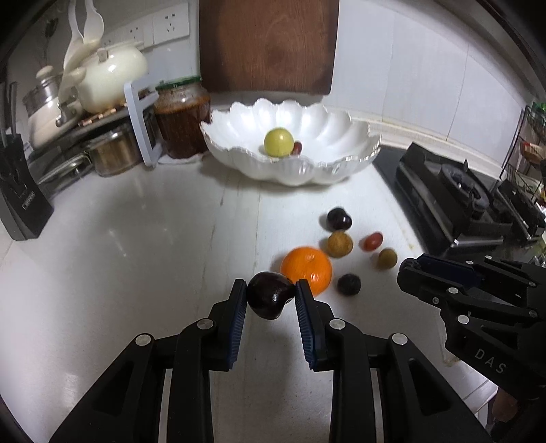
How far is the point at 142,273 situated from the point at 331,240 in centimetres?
20.1

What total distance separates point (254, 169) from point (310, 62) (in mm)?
285

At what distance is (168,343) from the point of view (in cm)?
6.8

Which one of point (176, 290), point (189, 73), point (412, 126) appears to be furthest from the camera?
point (412, 126)

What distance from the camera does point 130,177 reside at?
1.048 feet

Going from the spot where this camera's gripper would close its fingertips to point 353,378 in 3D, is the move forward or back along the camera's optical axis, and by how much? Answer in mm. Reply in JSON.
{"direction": "back", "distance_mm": 82}

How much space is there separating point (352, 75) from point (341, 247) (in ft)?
1.330

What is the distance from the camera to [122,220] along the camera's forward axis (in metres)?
0.245

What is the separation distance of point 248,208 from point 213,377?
0.627 feet

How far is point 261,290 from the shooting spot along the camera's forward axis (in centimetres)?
11.3

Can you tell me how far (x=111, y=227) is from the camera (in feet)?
0.771

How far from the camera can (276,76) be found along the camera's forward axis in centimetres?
33.3

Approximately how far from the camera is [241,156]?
0.724 feet

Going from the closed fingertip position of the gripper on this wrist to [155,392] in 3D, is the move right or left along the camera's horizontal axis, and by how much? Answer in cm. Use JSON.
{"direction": "left", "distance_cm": 3.9}

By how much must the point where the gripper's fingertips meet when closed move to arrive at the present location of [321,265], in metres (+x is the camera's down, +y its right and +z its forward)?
(-0.007, 0.041, 0.035)

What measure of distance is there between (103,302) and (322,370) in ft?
0.732

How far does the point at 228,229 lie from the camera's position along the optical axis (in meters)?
0.235

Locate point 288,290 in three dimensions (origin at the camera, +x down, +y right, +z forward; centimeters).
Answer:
(3.4, 1.1, 11.7)

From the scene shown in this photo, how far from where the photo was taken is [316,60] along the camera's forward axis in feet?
0.989

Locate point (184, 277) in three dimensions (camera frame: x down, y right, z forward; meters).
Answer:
(0.046, -0.085, 0.192)

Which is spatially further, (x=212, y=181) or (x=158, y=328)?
(x=212, y=181)

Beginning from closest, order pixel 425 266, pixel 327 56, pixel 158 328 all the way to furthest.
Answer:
pixel 425 266, pixel 158 328, pixel 327 56

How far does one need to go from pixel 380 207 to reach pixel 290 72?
30.9cm

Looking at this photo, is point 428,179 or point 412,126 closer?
point 428,179

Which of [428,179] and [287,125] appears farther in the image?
[287,125]

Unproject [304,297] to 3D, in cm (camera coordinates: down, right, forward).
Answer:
(3.3, 1.7, 10.1)

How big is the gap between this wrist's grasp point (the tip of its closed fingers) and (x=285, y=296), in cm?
1.8
